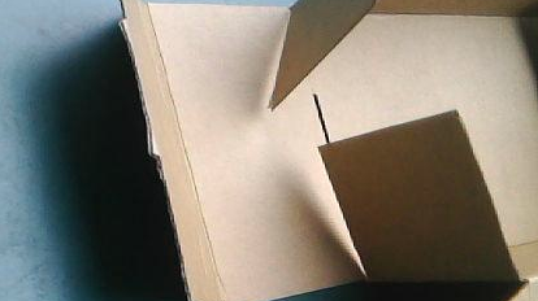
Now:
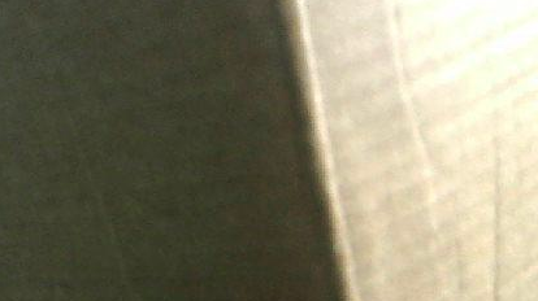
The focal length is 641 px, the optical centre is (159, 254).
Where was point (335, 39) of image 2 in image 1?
out of view
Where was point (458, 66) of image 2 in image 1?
out of view
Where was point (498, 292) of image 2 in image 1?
out of view
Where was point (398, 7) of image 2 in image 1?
out of view
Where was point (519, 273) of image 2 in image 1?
out of view
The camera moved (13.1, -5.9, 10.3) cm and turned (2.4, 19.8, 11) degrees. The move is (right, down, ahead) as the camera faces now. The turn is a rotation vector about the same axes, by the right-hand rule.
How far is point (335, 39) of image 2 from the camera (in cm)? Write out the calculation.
Same point in image 1: out of view, so can't triangulate
Depth by eye: about 8.4 cm
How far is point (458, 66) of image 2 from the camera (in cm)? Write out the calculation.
Same point in image 1: out of view, so can't triangulate
Depth by eye: about 9.9 cm
